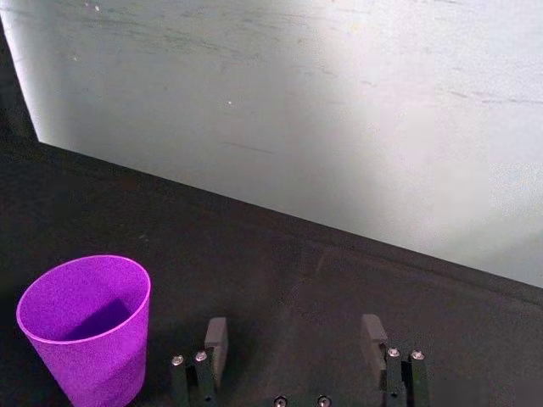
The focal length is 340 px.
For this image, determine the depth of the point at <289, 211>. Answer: Somewhere near 78 centimetres.
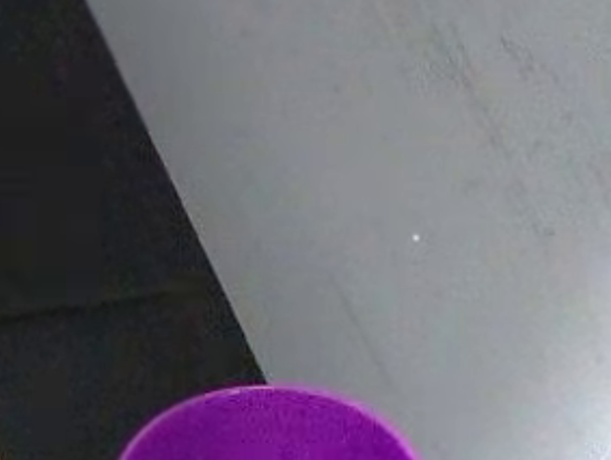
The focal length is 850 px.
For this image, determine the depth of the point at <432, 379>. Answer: Somewhere near 78 centimetres.
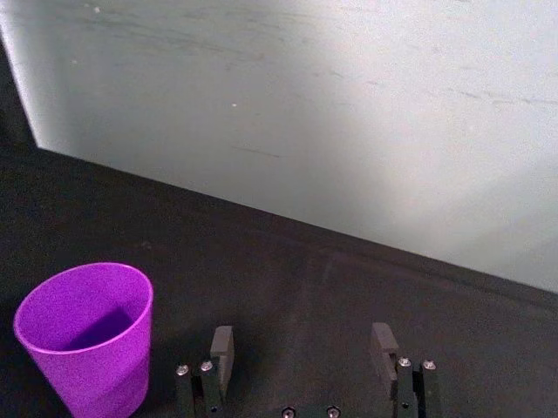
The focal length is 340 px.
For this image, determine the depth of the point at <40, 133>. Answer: Somewhere near 89 centimetres.
